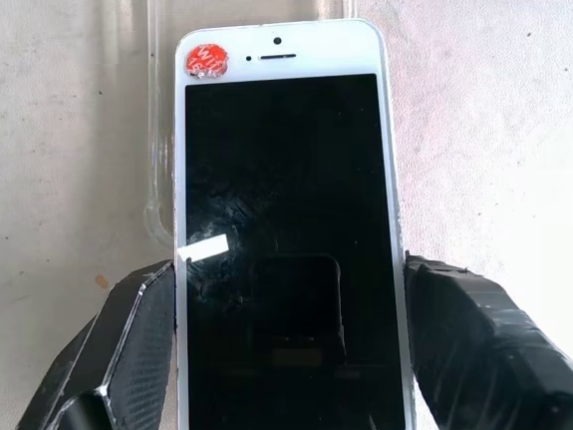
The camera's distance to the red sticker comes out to 10 centimeters.
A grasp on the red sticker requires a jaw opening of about 1 centimeter.
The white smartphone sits 9 centimeters from the camera.
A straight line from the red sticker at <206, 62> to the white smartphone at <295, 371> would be 8 centimeters long.
